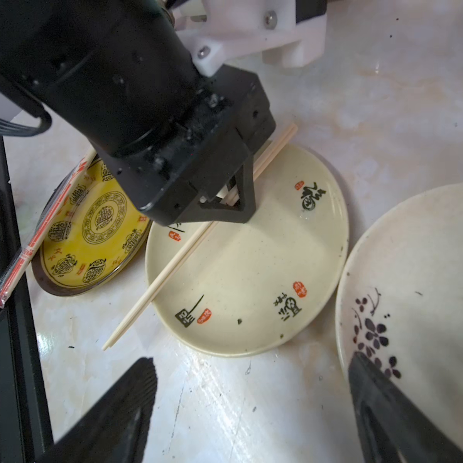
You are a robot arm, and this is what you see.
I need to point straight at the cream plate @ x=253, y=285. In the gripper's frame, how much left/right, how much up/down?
0.1 cm right; 2.9 cm down
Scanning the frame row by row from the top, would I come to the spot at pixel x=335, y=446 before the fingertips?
no
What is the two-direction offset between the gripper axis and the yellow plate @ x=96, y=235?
15.4 cm left; 3.7 cm down
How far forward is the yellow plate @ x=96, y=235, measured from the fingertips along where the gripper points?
16.0 cm
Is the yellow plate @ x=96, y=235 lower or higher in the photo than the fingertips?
higher
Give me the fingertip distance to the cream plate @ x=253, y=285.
8.6 cm
